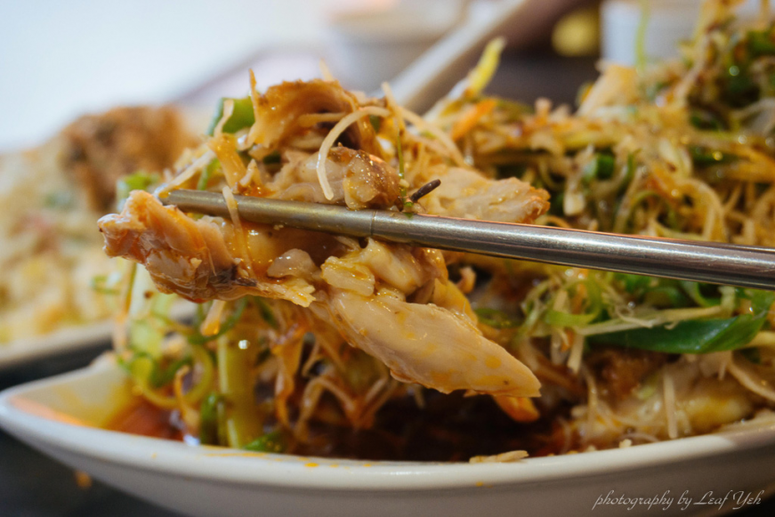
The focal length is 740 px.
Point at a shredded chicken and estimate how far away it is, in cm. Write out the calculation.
Position in the image: (331, 262)
Edge pixels: (135, 191), (537, 383)
Size in the image = √((537 - 135)² + (383 - 191)²) = 445 px
True size ≈ 7.5 cm
Distance from the camera = focal length · true size / size in the image = 740 · 7.5 / 445 = 12.5 cm
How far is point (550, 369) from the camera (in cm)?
15.5
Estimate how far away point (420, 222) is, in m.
0.120
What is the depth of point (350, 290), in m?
0.123
